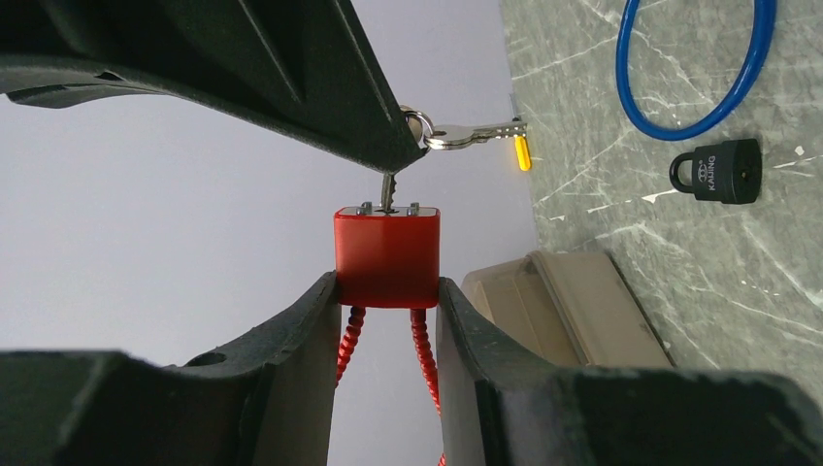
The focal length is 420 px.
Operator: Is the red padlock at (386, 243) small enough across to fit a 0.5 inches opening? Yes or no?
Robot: no
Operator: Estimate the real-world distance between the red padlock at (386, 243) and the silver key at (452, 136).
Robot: 1.5 inches
